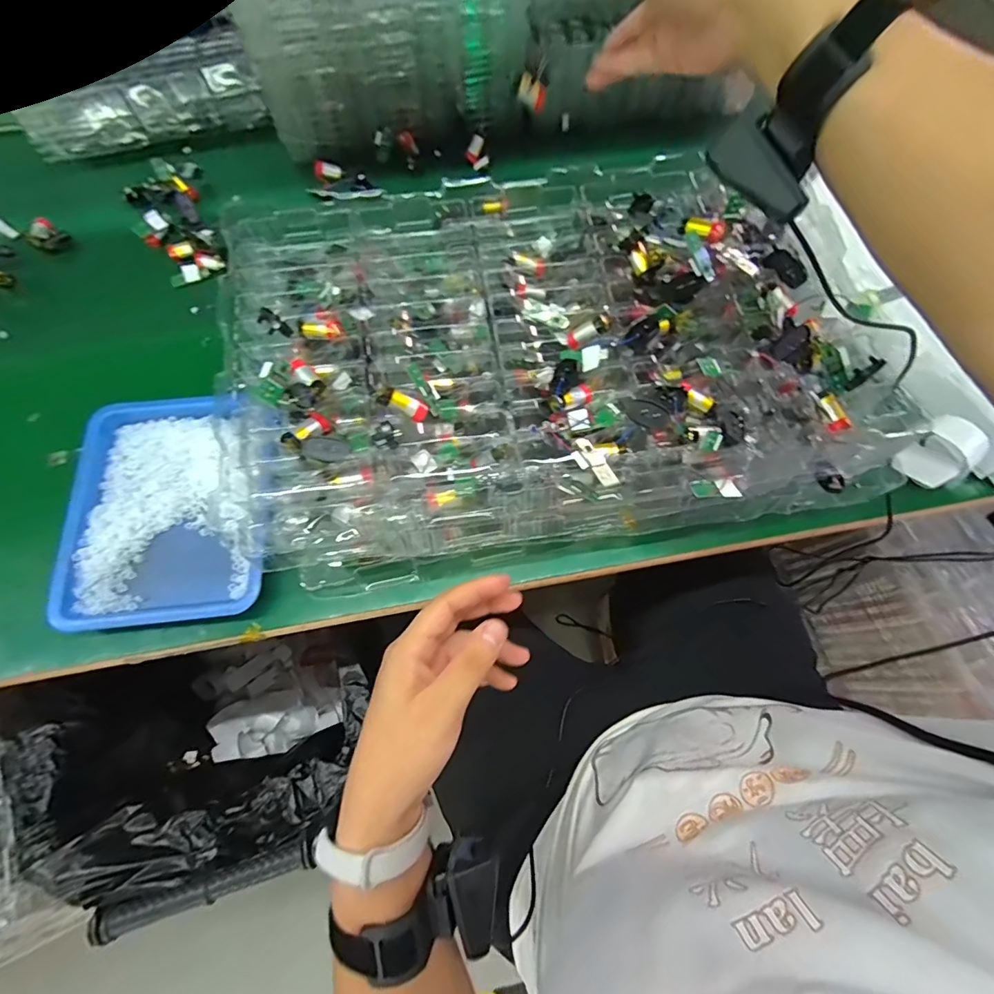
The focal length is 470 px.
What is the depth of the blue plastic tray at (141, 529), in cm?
44.9
